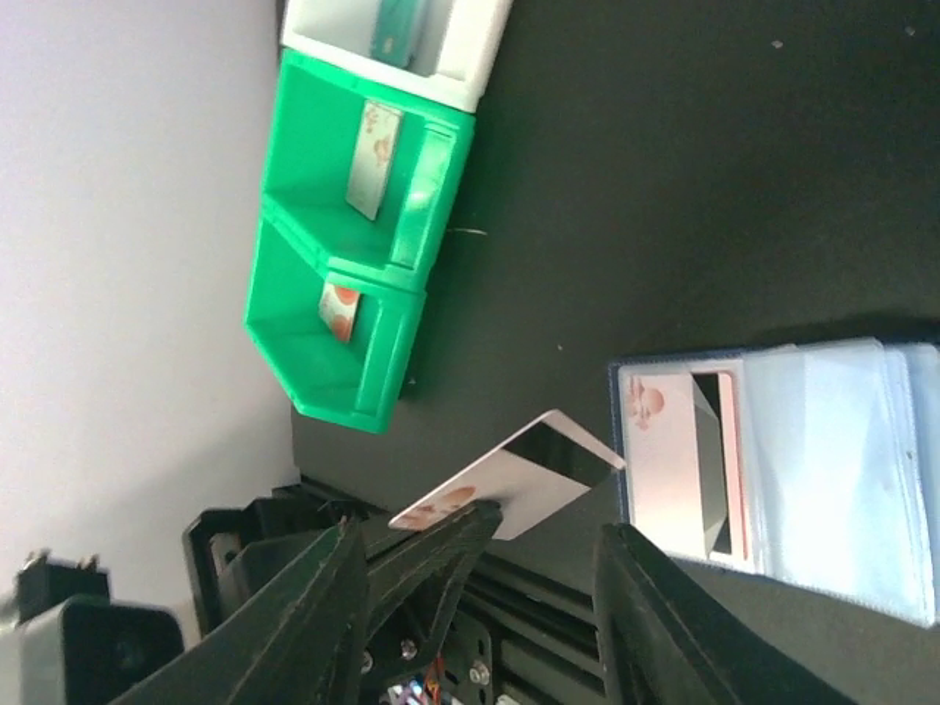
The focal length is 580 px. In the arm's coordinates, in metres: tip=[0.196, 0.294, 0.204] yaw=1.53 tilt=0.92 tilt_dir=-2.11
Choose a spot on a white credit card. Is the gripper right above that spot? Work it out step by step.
White credit card: pixel (379, 125)
Going straight down, the gripper lands at: (845, 424)
Gap right in the picture ≈ -0.340 m
Gap up in the picture ≈ 0.196 m
Picture right, in the arm's axes = (cos(yaw), sin(yaw)) = (cos(1.53), sin(1.53)) = (0.041, 0.999)
Picture up, in the arm's axes = (-sin(yaw), cos(yaw)) = (-0.999, 0.041)
Move = gap right × picture right + gap up × picture up = -0.340 × (0.041, 0.999) + 0.196 × (-0.999, 0.041) = (-0.210, -0.332) m
Target = tip + move = (0.196, 0.294) + (-0.210, -0.332) = (-0.014, -0.038) m
Distance to move = √((-0.210)² + (-0.332)²) = 0.393 m
Lined up (within 0.02 m)? 0.393 ≥ 0.02, so no
